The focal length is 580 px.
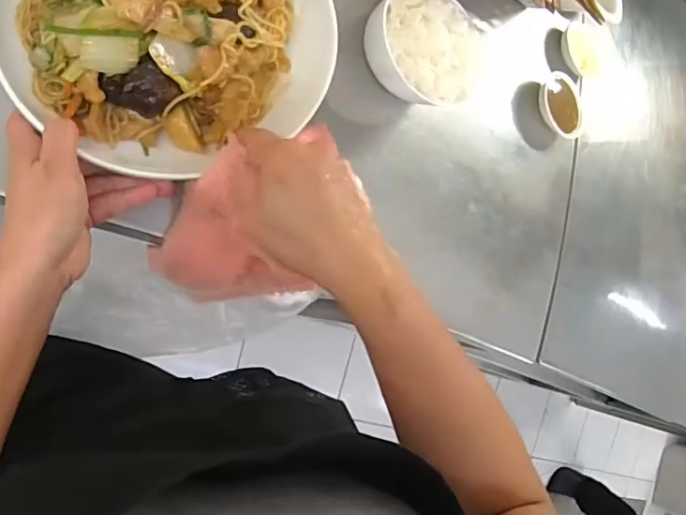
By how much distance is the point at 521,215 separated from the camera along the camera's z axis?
572 millimetres

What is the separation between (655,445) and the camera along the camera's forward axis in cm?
243.5

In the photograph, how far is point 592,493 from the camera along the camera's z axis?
1883 mm

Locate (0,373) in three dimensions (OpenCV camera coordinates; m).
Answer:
(-0.175, 0.055, 0.255)

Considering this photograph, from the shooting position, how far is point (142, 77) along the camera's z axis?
0.32m

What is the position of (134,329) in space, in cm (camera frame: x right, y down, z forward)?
(-29.4, 9.7, 77.3)

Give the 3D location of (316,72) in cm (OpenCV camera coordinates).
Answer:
(-1.3, -13.0, 39.2)

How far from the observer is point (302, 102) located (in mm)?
385

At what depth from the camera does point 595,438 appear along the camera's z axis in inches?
86.36

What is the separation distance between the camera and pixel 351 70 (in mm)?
482

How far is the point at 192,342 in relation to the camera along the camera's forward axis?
0.81m

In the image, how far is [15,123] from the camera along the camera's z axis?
0.986 feet
